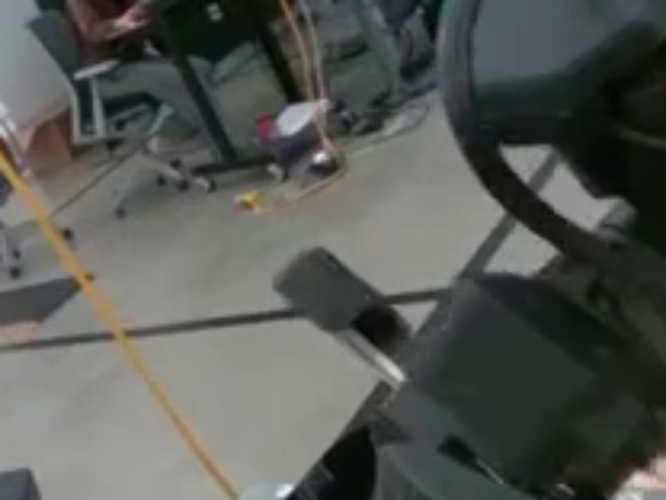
far object pixel 209,200 vs pixel 609,251: pixel 209,200
depth of pixel 616,302 (m): 0.31
pixel 100,386 vs pixel 581,485 depth delta (m): 3.16
pixel 456,190 or pixel 94,88 in front: pixel 456,190
